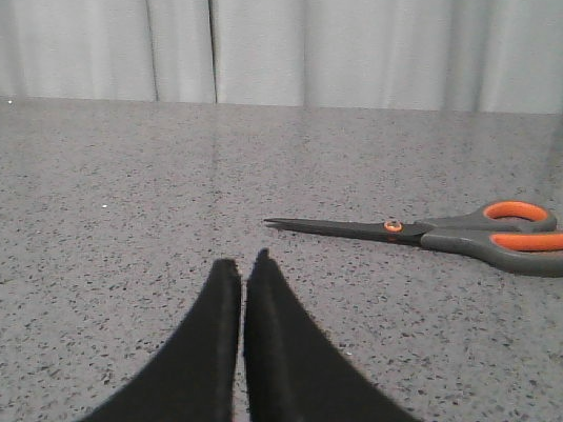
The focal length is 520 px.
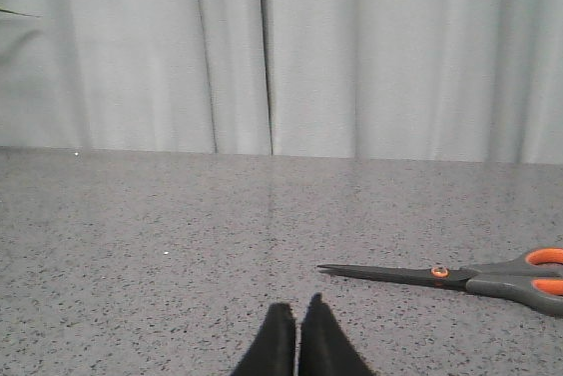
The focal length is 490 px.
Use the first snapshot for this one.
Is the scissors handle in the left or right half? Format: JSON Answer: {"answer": "right"}
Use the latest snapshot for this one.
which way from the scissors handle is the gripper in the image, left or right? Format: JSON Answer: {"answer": "left"}
